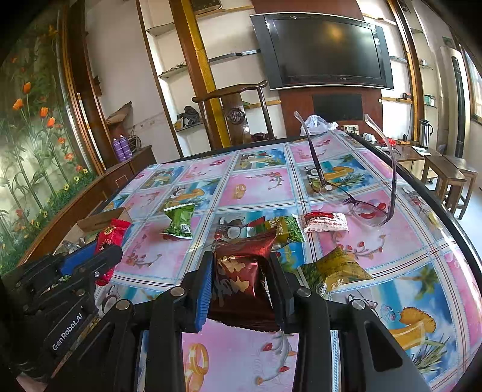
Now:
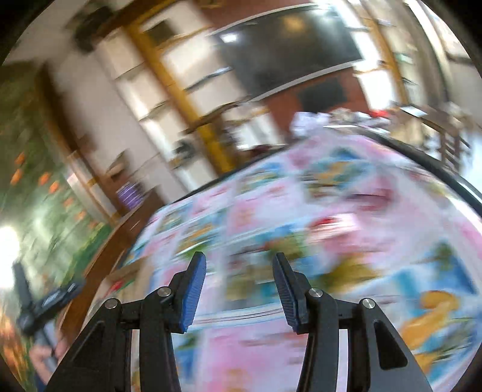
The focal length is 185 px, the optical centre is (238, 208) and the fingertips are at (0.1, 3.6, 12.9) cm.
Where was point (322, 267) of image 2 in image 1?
[308, 258]
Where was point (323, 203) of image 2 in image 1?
[319, 199]
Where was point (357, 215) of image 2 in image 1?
[350, 218]
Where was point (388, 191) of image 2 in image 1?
[386, 206]
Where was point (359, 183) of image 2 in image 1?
[360, 191]
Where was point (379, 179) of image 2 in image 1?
[380, 193]
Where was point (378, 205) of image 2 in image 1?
[374, 215]
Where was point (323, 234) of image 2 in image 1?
[313, 226]
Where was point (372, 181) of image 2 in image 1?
[372, 193]
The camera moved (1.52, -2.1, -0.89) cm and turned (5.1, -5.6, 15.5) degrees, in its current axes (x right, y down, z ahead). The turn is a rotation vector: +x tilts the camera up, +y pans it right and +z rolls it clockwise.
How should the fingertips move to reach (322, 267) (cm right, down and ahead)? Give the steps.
Same point in image 1: (308, 258)
Lens distortion: too large to triangulate
Depth by eye ≈ 18.2 cm
Right of the camera ≈ 9.4 cm
Down from the camera ≈ 6.6 cm
Offset = (right, down, depth) - fingertips = (9.4, 6.6, 18.2) - (0.1, 3.6, 12.9) = (9.3, 3.0, 5.3) cm
Between the fingers? no
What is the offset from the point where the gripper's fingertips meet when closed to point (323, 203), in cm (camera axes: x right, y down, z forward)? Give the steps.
Same point in image 1: (319, 199)
Lens distortion: small
Without the rotation = (319, 199) rotated by (-5.1, 5.6, -15.5) degrees = (337, 191)
Shift in x = 337 - 323 = 14 px
Pixels from centre = 337 - 238 = 99 px
Depth = (focal length × move right - pixels from centre × move ahead) / shift = (185 × 1.52 - 99 × (-0.89)) / 14 = (281.2 - (-88.11)) / 14 = 369.31 / 14 = 26.4 cm
Right of the camera ≈ 13.2 cm
Down from the camera ≈ -0.7 cm
Offset = (right, down, depth) - fingertips = (13.2, -0.7, 26.4) - (0.1, 3.6, 12.9) = (13.1, -4.3, 13.5) cm
Between the fingers? no
